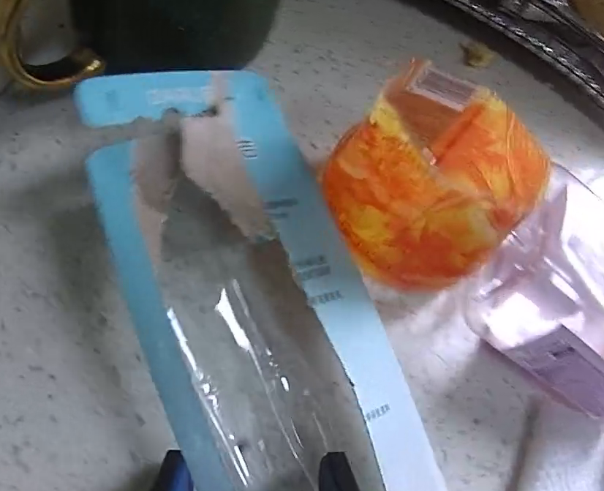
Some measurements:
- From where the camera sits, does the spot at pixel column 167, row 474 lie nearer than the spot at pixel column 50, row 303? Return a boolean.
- true
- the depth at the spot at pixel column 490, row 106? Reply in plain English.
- From the look of it, the spot at pixel column 490, row 106 is 121 millimeters from the camera.
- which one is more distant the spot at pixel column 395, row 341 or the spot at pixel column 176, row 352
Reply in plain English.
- From the camera's viewpoint, the farther of the spot at pixel column 395, row 341 and the spot at pixel column 176, row 352 is the spot at pixel column 395, row 341.
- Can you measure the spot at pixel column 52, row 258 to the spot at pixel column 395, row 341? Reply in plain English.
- Measured point to point, the spot at pixel column 52, row 258 and the spot at pixel column 395, row 341 are 112 millimeters apart.
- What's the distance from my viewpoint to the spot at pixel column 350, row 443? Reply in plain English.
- The image puts the spot at pixel column 350, row 443 at a depth of 117 millimeters.
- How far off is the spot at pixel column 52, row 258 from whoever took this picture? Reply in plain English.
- From where the picture was taken, the spot at pixel column 52, row 258 is about 124 millimeters away.
